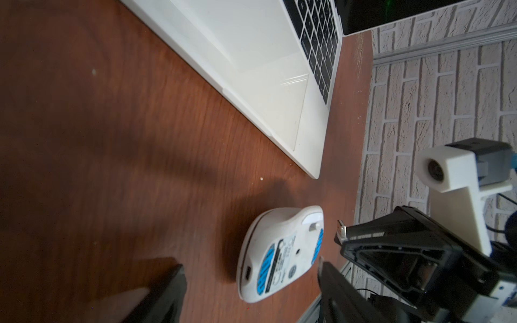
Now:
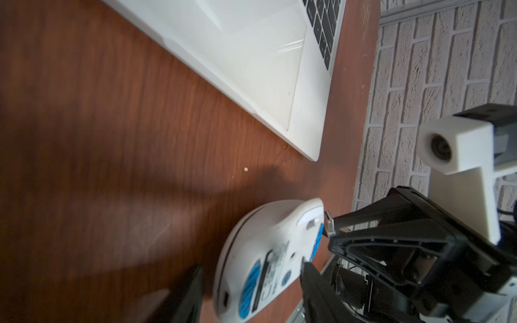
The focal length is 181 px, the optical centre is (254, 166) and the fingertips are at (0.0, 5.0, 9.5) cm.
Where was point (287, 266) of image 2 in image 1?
[293, 260]
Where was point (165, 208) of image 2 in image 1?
[209, 199]
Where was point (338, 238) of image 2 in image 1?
[350, 243]
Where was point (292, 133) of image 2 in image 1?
[297, 152]
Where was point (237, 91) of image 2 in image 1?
[259, 120]
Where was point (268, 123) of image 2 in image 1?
[279, 143]
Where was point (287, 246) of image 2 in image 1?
[293, 241]
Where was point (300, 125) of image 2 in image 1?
[304, 144]
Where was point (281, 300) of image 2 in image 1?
[287, 294]
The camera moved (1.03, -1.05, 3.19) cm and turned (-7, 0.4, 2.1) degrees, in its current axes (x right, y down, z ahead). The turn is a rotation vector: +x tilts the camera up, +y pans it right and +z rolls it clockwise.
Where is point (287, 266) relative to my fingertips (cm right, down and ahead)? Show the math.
Match in image 1: (293, 260)
Lens distortion: small
Corrected for the turn = (293, 260) rotated by (7, -0.4, -2.1) degrees = (293, 232)
Shift in y = 232 - 266 = -34 px
Pixels from centre = 232 - 166 = 66 px
Depth = (focal length * move down - pixels from centre * move ahead) / shift = (181 * (-1.05) - 66 * 3.19) / (-34) = (-190.05 - 210.54) / (-34) = -400.59 / (-34) = 11.8 cm
Right of the camera ~ 2.1 cm
Down from the camera ~ 6.1 cm
From the fingertips = (right, down, depth) - fingertips = (2.1, 6.1, 11.8) - (0.0, 5.0, 9.5) = (2.1, 1.1, 2.3) cm
Would closing now pinch that exact spot? no
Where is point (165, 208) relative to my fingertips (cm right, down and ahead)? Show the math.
Match in image 1: (209, 199)
Lens distortion: small
Corrected for the turn = (209, 199) rotated by (7, -0.4, -2.1) degrees = (209, 178)
Shift in x = 209 - 165 = 44 px
Pixels from centre = 209 - 254 = -45 px
Depth = (focal length * move right - pixels from centre * move ahead) / shift = (181 * 1.03 - (-45) * 3.19) / 44 = (186.43 - (-143.55)) / 44 = 329.98 / 44 = 7.5 cm
Right of the camera = (x - centre x) * depth / focal length = (165 - 254) * 7.5 / 181 = -3.7 cm
Down from the camera = (y - centre y) * depth / focal length = (208 - 166) * 7.5 / 181 = 1.7 cm
From the fingertips = (right, down, depth) - fingertips = (-3.7, 1.7, 7.5) - (0.0, 5.0, 9.5) = (-3.7, -3.3, -2.0) cm
Would closing now pinch that exact spot? no
